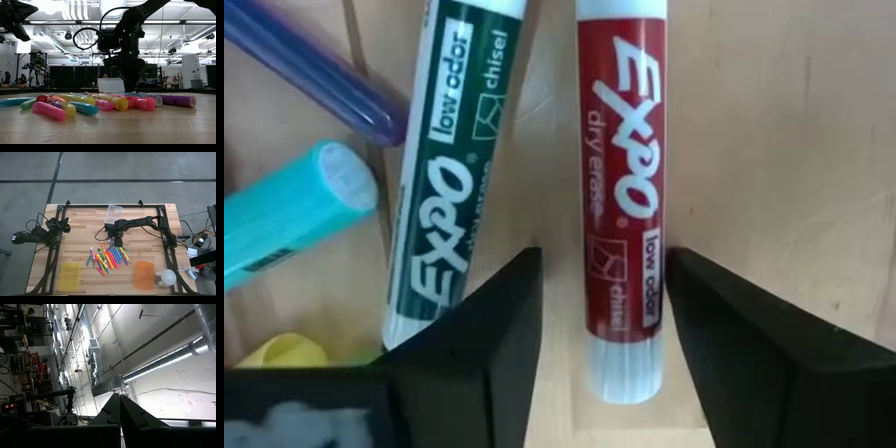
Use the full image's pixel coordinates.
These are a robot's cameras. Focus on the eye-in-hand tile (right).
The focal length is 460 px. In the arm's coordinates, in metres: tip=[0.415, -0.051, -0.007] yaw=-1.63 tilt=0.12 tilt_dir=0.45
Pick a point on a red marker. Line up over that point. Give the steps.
Red marker: pixel (620, 183)
Going straight down, the gripper lands at: (616, 271)
Gap right in the image ≈ 0.000 m
Gap up in the image ≈ 0.025 m
Image right, in the arm's axes = (cos(yaw), sin(yaw)) = (cos(-1.63), sin(-1.63)) = (-0.059, -0.998)
Image up, in the arm's axes = (-sin(yaw), cos(yaw)) = (0.998, -0.059)
Move = gap right × image right + gap up × image up = 0.000 × (-0.059, -0.998) + 0.025 × (0.998, -0.059) = (0.025, -0.001) m
New position = tip + move = (0.415, -0.051) + (0.025, -0.001) = (0.440, -0.052) m
Distance to move = √(0.025² + (-0.001)²) = 0.025 m
Lined up before moving (within 0.02 m)? 0.025 ≥ 0.02, so no
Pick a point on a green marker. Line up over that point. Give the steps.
Green marker: pixel (457, 183)
Going straight down, the gripper lands at: (616, 271)
Gap right in the image ≈ -0.033 m
Gap up in the image ≈ 0.025 m
Image right, in the arm's axes = (cos(yaw), sin(yaw)) = (cos(-1.63), sin(-1.63)) = (-0.059, -0.998)
Image up, in the arm's axes = (-sin(yaw), cos(yaw)) = (0.998, -0.059)
Move = gap right × image right + gap up × image up = -0.033 × (-0.059, -0.998) + 0.025 × (0.998, -0.059) = (0.027, 0.031) m
New position = tip + move = (0.415, -0.051) + (0.027, 0.031) = (0.442, -0.020) m
Distance to move = √(0.027² + 0.031²) = 0.041 m
Lined up before moving (within 0.02 m)? 0.041 ≥ 0.02, so no
